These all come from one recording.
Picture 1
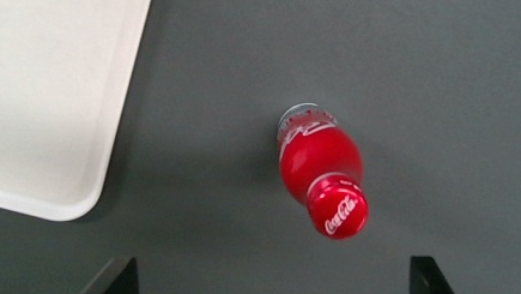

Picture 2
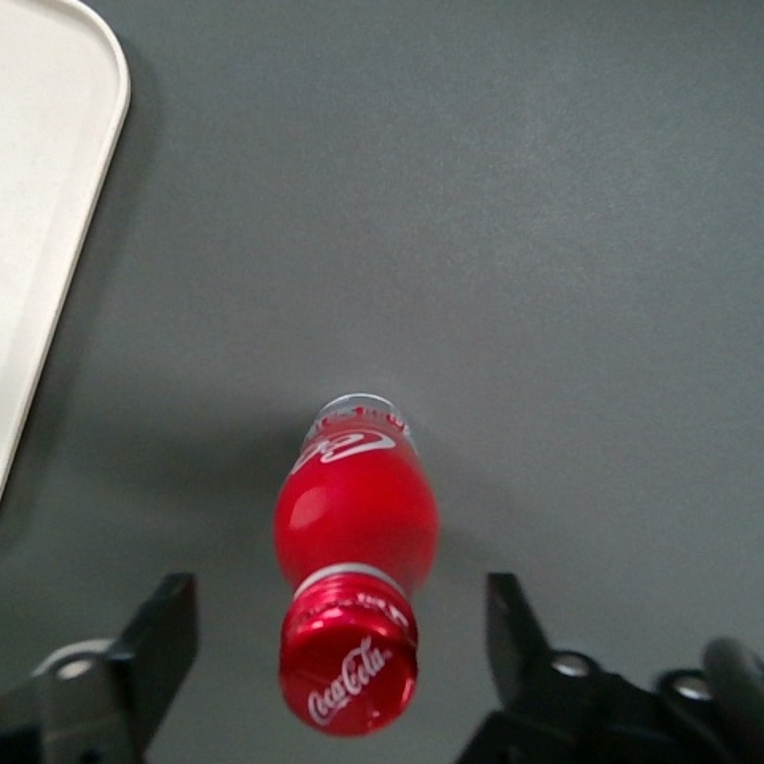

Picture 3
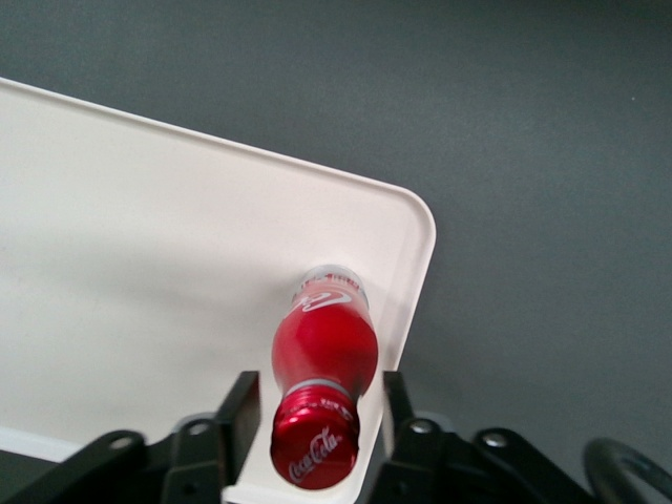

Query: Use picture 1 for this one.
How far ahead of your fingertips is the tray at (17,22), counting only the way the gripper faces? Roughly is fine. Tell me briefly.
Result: 8 in more.
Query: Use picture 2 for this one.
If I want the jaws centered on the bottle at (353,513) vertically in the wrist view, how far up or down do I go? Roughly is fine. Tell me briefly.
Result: 1 in up.
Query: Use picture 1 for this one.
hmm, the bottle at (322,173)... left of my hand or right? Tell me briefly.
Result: Going by the photo, right.
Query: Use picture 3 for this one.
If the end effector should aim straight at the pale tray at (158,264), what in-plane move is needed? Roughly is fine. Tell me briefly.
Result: Correction is 5 in to the left and 1 in up.
